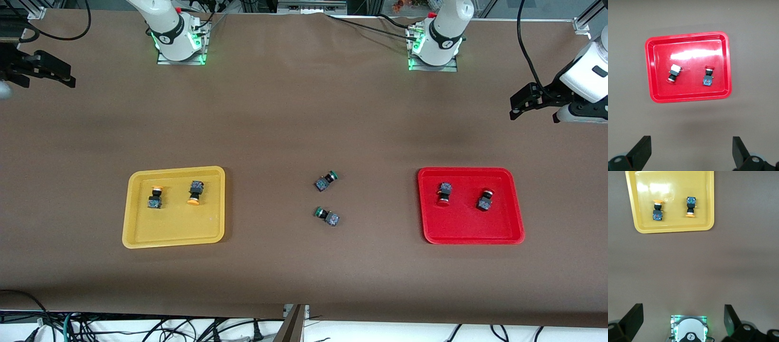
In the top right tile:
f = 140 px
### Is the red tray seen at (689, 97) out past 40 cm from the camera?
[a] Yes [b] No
a

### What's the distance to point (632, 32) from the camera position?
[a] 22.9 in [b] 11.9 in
a

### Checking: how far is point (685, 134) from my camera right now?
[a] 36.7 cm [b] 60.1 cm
b

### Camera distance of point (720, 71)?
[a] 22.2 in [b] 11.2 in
a

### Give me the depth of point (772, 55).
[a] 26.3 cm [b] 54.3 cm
b

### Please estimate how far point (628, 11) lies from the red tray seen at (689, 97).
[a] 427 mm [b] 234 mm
a

